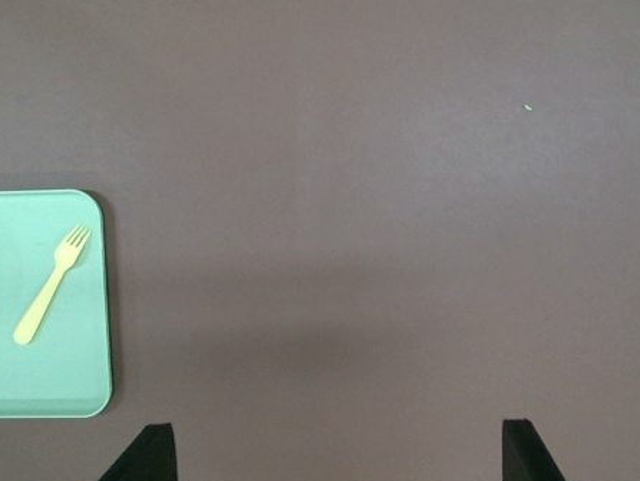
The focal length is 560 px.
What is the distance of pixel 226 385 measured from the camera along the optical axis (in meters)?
0.658

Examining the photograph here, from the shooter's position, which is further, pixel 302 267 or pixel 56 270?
pixel 56 270

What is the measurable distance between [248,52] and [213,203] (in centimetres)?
17.1

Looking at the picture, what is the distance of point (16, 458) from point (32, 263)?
241 millimetres

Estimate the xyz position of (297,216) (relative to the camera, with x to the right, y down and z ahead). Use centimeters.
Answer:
(-2.3, -2.7, 62.4)

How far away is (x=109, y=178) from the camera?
65.5 cm

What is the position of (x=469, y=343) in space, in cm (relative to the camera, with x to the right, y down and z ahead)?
(16.7, 11.5, 60.8)

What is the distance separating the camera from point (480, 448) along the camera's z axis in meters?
0.618

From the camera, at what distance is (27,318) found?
0.685 meters

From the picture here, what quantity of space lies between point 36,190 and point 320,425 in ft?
1.391

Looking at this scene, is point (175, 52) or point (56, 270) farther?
point (56, 270)

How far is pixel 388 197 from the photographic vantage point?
0.606 m

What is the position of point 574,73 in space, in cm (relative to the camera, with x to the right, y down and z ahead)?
(27.0, -17.7, 56.1)

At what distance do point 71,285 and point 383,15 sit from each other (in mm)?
468

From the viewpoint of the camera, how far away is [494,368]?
60.6 centimetres

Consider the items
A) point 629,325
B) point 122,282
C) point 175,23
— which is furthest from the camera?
point 122,282

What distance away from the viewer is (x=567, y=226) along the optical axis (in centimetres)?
57.8

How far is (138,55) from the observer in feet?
2.083

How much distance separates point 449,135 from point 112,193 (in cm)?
38.5

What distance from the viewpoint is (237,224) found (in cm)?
63.6

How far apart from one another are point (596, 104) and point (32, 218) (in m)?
0.644

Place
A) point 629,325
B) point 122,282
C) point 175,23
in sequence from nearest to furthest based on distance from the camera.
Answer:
point 629,325, point 175,23, point 122,282

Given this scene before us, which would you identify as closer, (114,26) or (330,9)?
(330,9)
